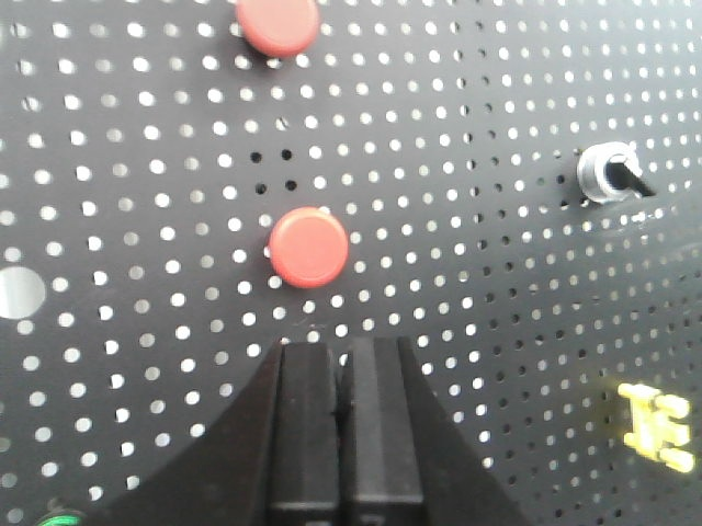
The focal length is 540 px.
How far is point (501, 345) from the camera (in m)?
0.325
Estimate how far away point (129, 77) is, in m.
0.248
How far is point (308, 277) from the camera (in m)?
0.259
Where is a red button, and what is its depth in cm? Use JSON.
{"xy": [308, 243], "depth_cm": 25.7}
